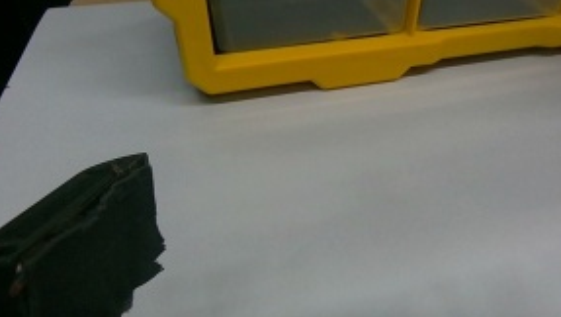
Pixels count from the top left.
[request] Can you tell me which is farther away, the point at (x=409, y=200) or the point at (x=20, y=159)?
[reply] Looks like the point at (x=20, y=159).
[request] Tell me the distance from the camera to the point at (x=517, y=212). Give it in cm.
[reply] Somewhere near 17.6 cm.
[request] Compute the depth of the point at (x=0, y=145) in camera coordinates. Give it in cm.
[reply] Somewhere near 22.7 cm.
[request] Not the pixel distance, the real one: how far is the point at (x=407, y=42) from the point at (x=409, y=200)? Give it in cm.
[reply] They're about 11.3 cm apart.
